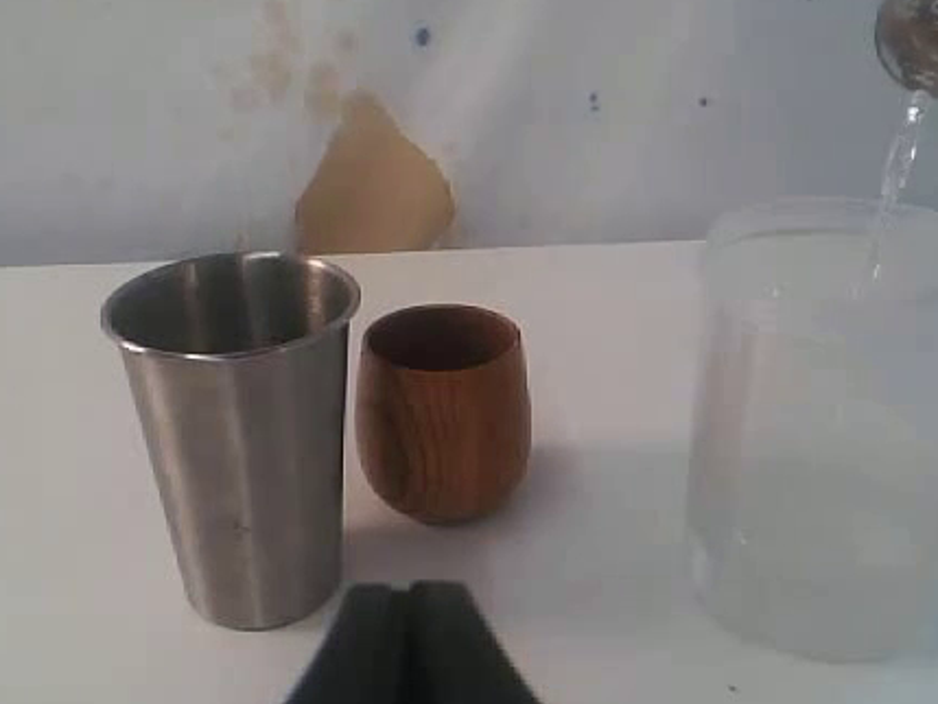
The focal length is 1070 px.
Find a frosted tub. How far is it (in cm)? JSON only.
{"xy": [838, 427], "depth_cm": 33.3}
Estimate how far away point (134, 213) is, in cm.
74.3
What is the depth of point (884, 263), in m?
0.35
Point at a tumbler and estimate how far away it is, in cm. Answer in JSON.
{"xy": [239, 440], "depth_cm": 35.0}
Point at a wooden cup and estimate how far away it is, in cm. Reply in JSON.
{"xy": [442, 409], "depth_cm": 42.9}
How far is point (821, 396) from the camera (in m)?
0.33
